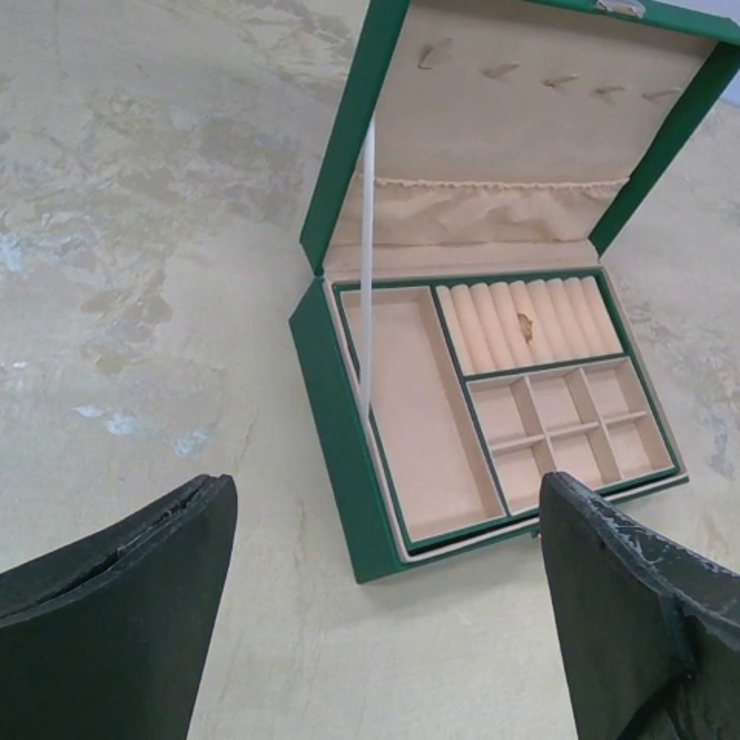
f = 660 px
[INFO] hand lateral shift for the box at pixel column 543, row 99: right 7.6 centimetres
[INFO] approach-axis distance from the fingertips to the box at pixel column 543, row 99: 27.6 centimetres
